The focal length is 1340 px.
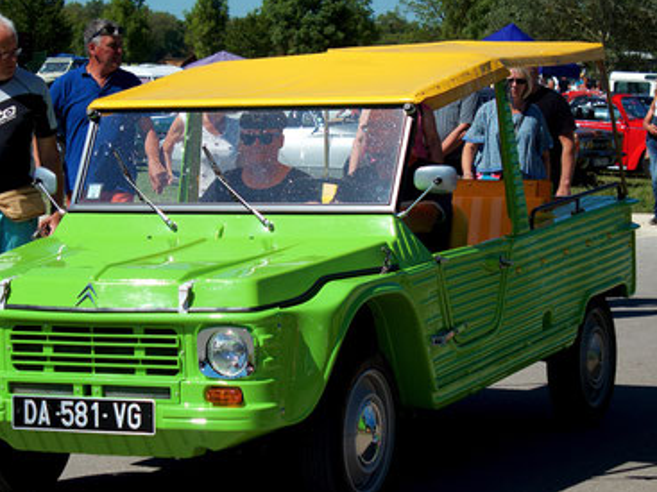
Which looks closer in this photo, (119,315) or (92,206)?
(119,315)

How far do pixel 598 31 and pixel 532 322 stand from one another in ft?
225

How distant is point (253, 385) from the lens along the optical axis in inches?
192

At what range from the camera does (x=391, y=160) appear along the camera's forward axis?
6055mm

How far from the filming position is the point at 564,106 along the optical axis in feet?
31.8

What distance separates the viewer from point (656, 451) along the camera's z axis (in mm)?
6918

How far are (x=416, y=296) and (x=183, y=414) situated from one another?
125 centimetres

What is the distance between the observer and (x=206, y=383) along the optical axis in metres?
4.92

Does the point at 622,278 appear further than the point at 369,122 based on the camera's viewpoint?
Yes

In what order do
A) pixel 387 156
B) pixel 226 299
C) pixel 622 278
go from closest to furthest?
pixel 226 299 < pixel 387 156 < pixel 622 278

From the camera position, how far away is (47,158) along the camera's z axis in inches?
286

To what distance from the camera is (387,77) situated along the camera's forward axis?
6481 millimetres

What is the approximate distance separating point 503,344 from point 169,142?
1899 mm

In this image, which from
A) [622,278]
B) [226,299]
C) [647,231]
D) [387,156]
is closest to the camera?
[226,299]

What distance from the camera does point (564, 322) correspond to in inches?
286

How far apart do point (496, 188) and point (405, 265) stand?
1.70 meters

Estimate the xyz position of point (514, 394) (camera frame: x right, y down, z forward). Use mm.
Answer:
(1165, 931, 8508)

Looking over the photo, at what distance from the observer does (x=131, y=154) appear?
21.3 ft

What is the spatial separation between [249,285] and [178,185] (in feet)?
5.33

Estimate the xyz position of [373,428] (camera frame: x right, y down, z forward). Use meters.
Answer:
(0.18, 0.75, 5.57)

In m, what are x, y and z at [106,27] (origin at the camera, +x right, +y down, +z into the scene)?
(-1.41, -1.39, 8.47)

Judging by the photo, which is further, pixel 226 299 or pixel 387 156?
pixel 387 156

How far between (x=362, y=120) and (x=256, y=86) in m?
0.68
